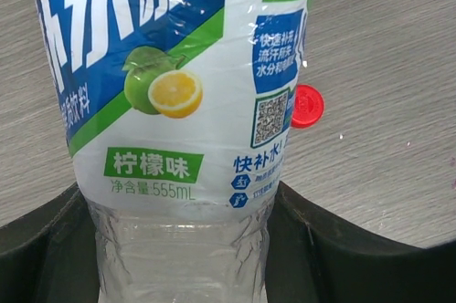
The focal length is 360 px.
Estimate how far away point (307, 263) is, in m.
0.078
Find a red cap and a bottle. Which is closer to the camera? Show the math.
Red cap: at (309, 109), depth ~ 26.2 cm
Bottle: at (173, 17), depth ~ 6.9 cm
Depths: 6.9 < 26.2
Answer: bottle
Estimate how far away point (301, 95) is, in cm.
26.3
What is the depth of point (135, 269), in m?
0.102
